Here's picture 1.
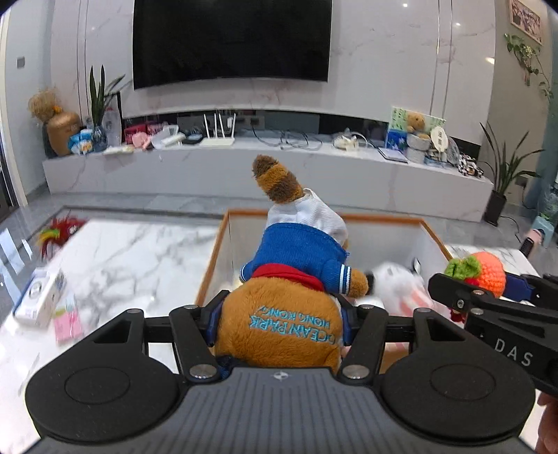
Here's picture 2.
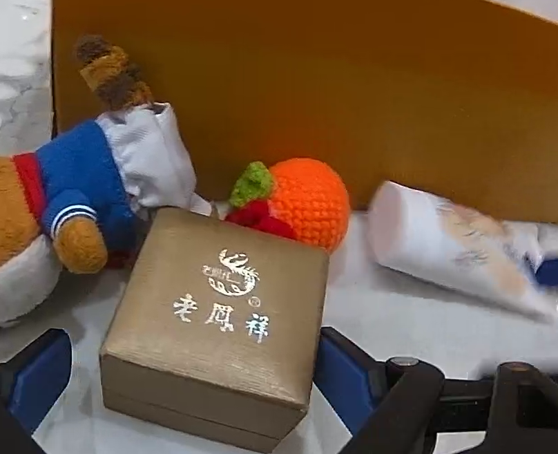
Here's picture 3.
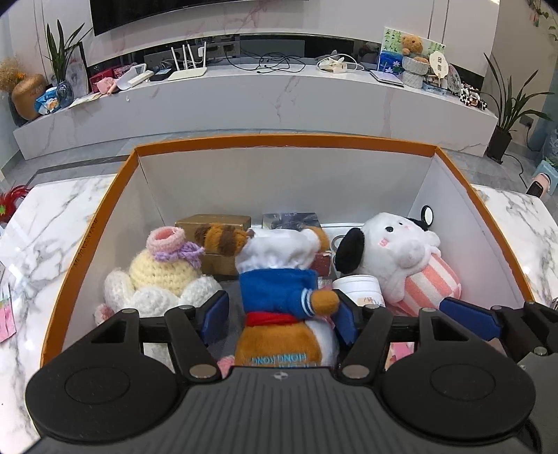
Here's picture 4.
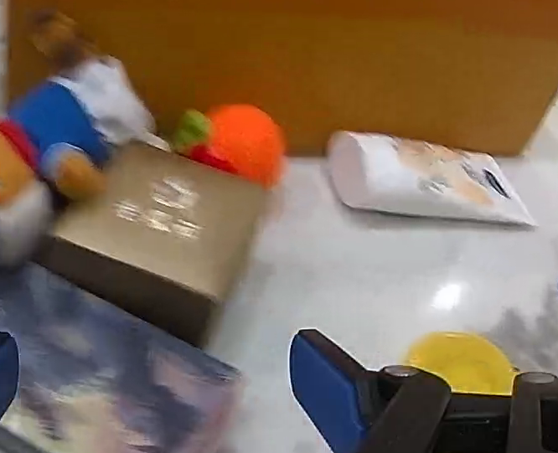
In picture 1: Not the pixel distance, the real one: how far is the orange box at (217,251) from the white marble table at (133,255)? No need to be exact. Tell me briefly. Straight line: 257 mm.
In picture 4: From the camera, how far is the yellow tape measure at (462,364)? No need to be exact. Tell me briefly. It's about 226 mm away.
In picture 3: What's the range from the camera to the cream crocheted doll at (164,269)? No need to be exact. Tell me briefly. 158 mm, roughly.
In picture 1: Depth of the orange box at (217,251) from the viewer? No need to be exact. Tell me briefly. The camera is 284 mm from the orange box at (217,251).
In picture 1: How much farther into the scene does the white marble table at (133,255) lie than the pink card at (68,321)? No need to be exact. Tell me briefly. by 149 mm
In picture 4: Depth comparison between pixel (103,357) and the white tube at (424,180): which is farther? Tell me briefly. The white tube at (424,180) is the farther one.
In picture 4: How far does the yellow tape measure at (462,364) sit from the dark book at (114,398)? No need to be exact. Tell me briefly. It's about 127 mm.
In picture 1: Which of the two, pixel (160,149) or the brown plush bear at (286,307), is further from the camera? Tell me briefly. I think pixel (160,149).
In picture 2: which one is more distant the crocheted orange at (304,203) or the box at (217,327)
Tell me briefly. The crocheted orange is further.
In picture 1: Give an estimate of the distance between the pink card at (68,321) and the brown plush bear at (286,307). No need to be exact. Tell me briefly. Roughly 393 mm.
